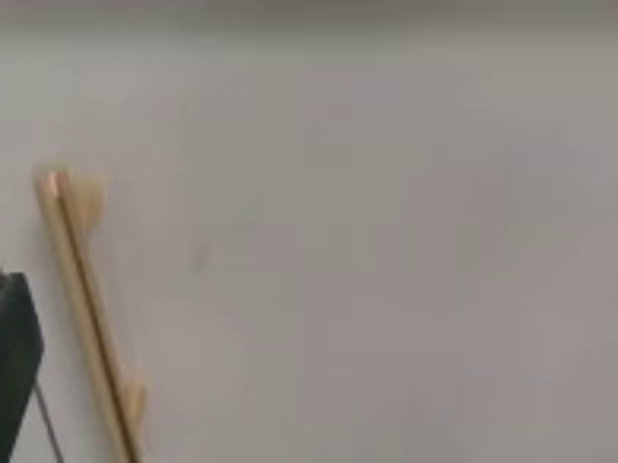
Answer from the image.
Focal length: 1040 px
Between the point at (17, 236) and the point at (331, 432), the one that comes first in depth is the point at (17, 236).
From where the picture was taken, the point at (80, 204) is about 35 cm away.
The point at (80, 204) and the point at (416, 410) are 16 cm apart.
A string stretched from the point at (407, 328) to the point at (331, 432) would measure 7 cm.
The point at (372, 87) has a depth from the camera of 32 cm.
